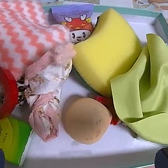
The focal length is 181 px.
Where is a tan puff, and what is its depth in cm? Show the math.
Location: (85, 119)
Endpoints: (66, 107), (104, 133)
Size in pixels = sqrt((104 - 66)^2 + (133 - 107)^2) = 46 px
Real size: about 4.9 cm
Depth = focal length * real size / size in pixels = 181 * 4.9 / 46 = 19.3 cm
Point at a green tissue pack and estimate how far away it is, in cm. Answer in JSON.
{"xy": [1, 134], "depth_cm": 17.5}
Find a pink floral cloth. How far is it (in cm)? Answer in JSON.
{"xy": [48, 88], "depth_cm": 17.0}
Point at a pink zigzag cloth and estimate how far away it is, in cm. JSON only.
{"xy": [19, 34], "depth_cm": 18.3}
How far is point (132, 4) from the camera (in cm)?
31.2
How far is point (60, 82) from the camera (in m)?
0.177
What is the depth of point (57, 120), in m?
0.195
